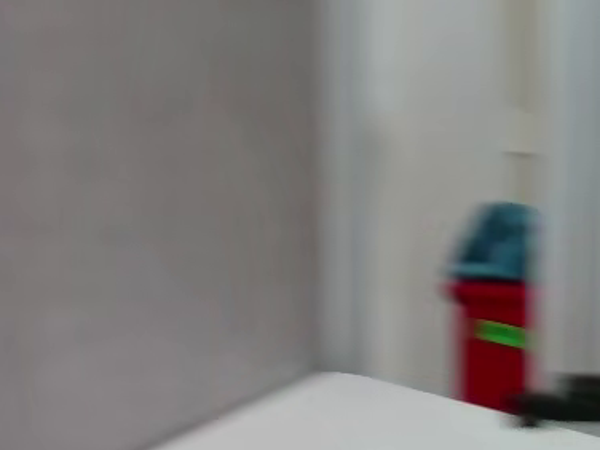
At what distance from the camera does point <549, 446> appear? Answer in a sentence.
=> The distance from the camera to point <549, 446> is 0.7 m.
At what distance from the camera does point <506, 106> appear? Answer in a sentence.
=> The distance from the camera to point <506, 106> is 2.1 m.
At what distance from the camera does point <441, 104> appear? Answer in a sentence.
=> The distance from the camera to point <441, 104> is 2.1 m.
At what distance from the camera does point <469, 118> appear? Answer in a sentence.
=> The distance from the camera to point <469, 118> is 2.1 m.
